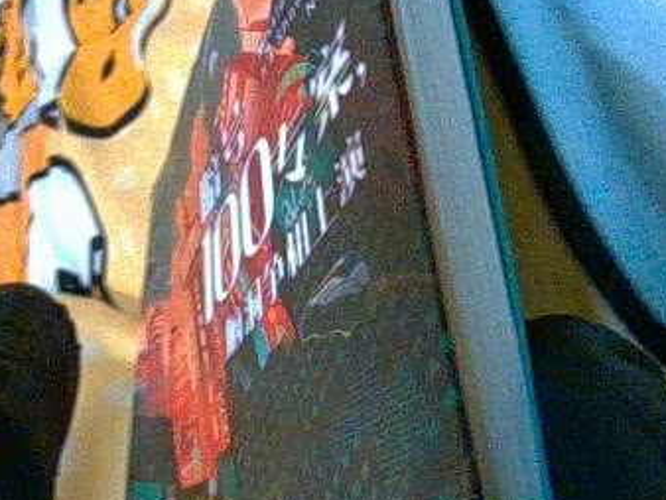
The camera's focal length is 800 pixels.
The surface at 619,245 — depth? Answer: I'd say 123 mm.
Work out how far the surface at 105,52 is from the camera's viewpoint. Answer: Somewhere near 315 mm.
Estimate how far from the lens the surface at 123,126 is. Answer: 292 mm or so.
